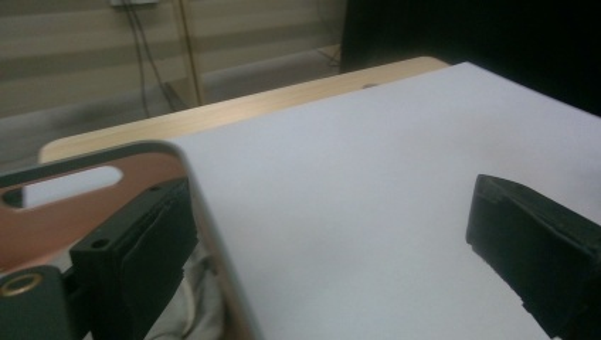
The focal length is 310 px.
* **the cloth at <193, 301> depth value (centimeters):** 19.4
* **the spot at <576, 306> distance from lens (centimeters):** 6.2
* **the spot at <333, 221> camera distance (centimeters):** 32.6
* **range to the spot at <211, 156> (centimeters):** 39.4
* **distance from camera to the spot at <55, 26> (centimeters):** 109.3
